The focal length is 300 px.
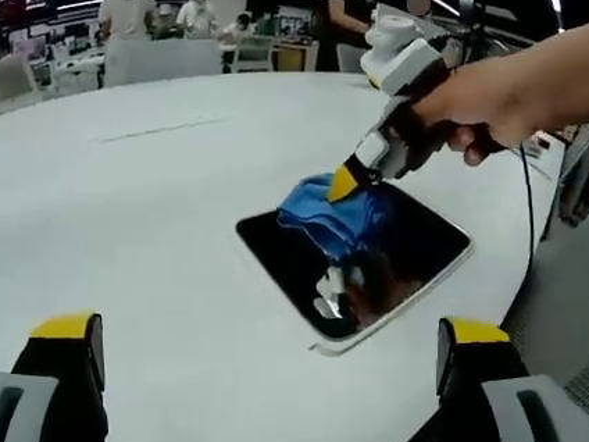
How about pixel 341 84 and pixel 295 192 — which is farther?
pixel 341 84

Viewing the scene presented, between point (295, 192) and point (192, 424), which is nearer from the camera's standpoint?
point (192, 424)

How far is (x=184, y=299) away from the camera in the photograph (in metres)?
0.22

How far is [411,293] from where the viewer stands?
0.24m

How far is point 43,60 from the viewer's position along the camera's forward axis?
5.857 feet

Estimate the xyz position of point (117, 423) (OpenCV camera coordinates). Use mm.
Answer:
(-106, 131, 128)

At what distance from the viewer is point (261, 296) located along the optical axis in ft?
0.77

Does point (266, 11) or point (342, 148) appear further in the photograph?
point (266, 11)

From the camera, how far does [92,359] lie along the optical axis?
7.3cm

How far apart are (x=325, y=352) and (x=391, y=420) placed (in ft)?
0.23

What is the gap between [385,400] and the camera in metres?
0.17

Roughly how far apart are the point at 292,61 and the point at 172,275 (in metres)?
4.12

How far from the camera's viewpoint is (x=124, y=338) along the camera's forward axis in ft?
0.59

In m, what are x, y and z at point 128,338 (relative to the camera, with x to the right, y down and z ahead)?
(-0.121, 0.090, 0.182)

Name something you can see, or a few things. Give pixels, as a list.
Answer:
- dark rectangular mirror [407, 257]

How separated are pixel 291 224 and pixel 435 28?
1481mm

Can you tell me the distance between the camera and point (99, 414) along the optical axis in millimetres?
62

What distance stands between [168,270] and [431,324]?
0.771 ft
